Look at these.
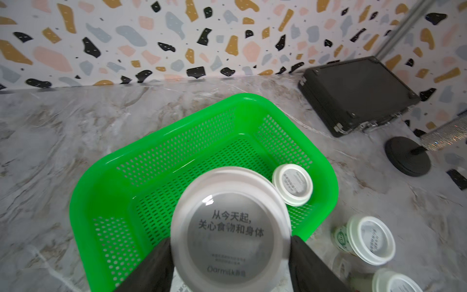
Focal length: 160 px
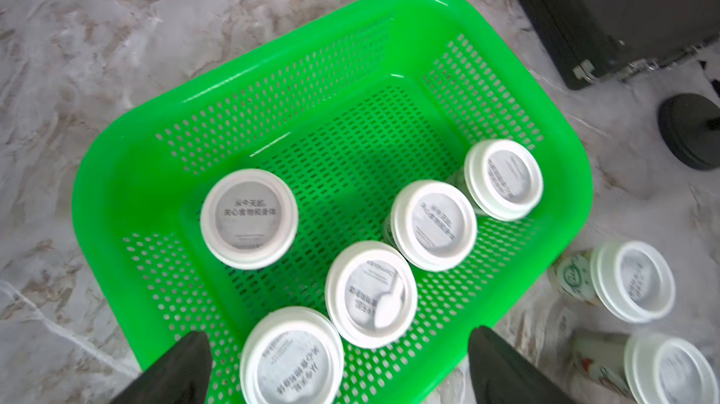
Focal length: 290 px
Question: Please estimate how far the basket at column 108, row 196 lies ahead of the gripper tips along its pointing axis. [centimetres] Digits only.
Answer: 10.8

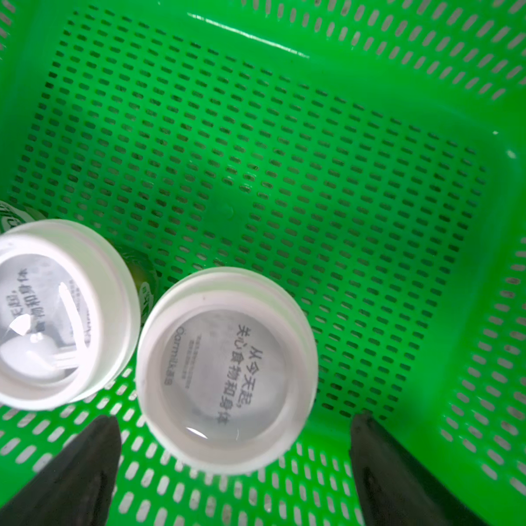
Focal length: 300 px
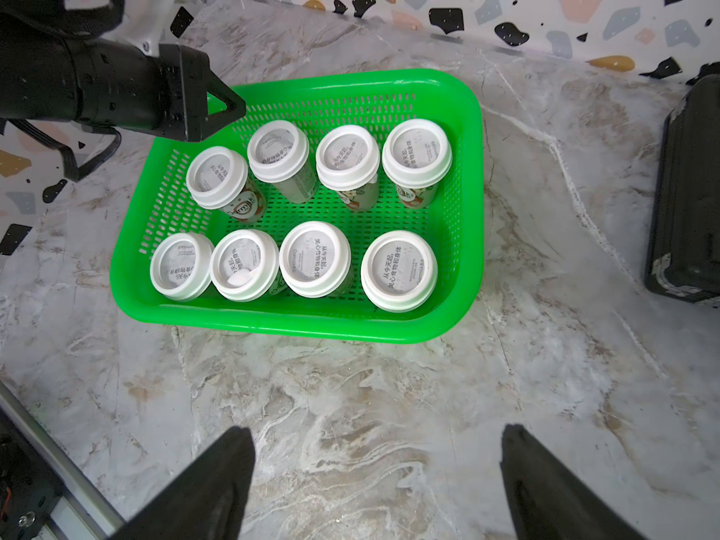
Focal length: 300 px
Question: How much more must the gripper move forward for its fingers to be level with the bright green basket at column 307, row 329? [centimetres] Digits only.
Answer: 14.4

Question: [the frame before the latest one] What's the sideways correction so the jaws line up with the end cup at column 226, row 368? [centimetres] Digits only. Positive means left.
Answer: 0.4

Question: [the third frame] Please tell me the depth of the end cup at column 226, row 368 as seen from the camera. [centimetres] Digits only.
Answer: 11.5

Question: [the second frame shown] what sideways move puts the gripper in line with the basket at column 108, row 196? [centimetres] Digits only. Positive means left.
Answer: 15.5

